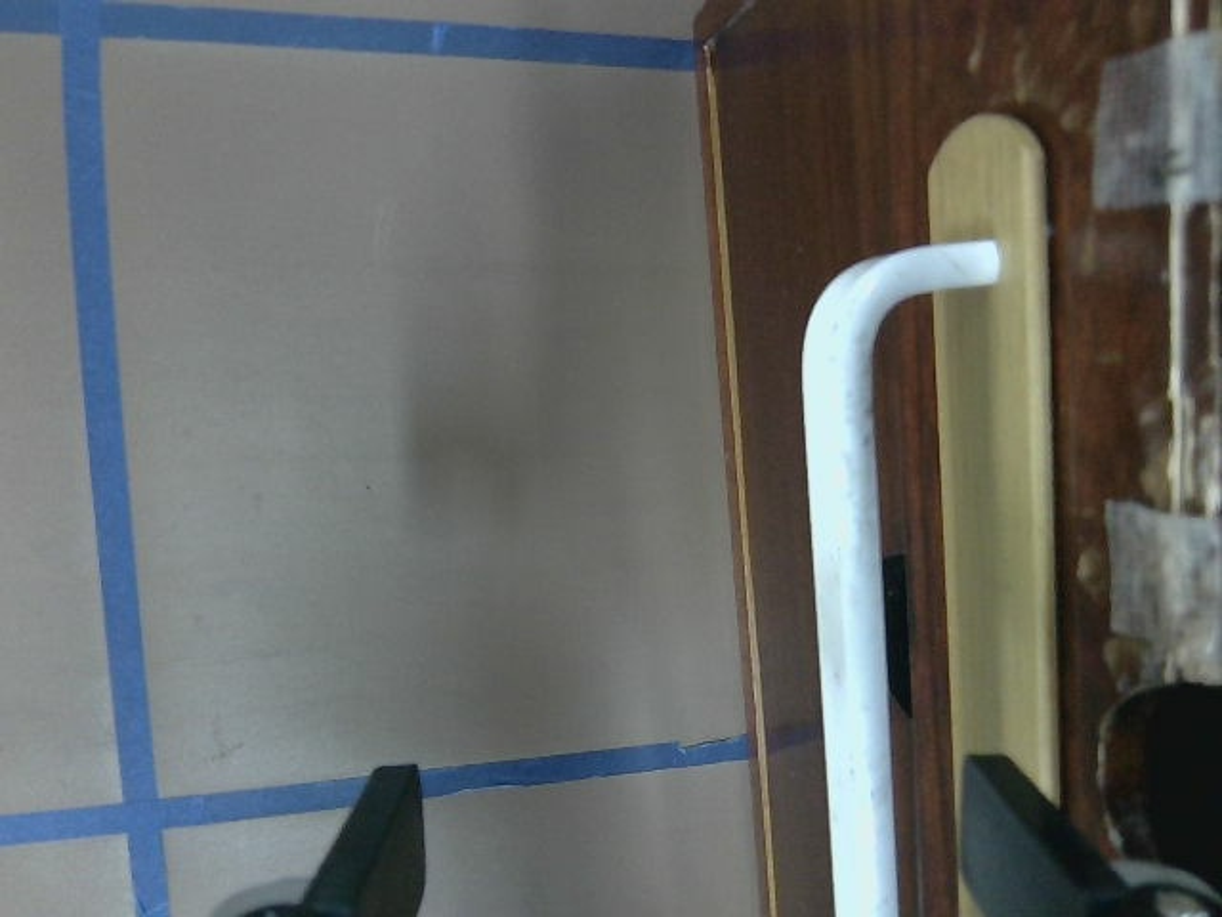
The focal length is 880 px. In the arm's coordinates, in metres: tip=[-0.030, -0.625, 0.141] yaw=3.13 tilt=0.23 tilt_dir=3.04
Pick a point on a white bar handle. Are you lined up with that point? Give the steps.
White bar handle: at (854, 304)
Spot straight below the gripper: (556, 576)
Error right in the picture ≈ 0.027 m
Error up in the picture ≈ 0.084 m
Picture right, in the arm's axes = (cos(yaw), sin(yaw)) = (cos(3.13), sin(3.13)) = (-1.000, 0.012)
Picture up, in the arm's axes = (-sin(yaw), cos(yaw)) = (-0.012, -1.000)
Move = error right * picture right + error up * picture up = 0.027 * (-1.000, 0.012) + 0.084 * (-0.012, -1.000) = (-0.028, -0.084) m
New position = tip + move = (-0.030, -0.625) + (-0.028, -0.084) = (-0.058, -0.709) m
Distance to move = sqrt((-0.028)^2 + (-0.084)^2) = 0.089 m
Lined up (within 0.02 m)? 0.089 >= 0.02, so no
